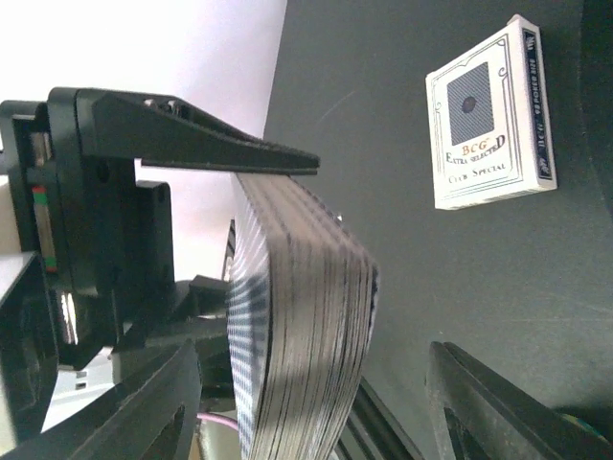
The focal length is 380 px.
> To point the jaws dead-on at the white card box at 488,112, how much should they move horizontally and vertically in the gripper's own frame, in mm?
Right by 96 millimetres, then up by 41 millimetres.
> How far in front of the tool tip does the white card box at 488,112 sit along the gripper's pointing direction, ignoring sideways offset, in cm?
About 14.1 centimetres.
